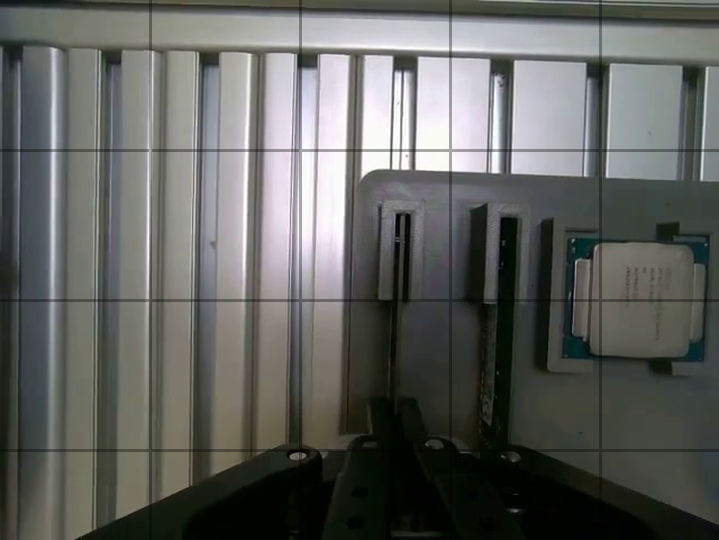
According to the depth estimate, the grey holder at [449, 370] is 6.9 in from the camera.
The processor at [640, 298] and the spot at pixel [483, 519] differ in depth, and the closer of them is the spot at pixel [483, 519].
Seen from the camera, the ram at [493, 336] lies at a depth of 6.3 in.
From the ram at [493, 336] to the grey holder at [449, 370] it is 1.0 in.
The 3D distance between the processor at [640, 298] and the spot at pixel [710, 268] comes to 1.2 in.
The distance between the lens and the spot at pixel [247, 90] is 7.0 in.
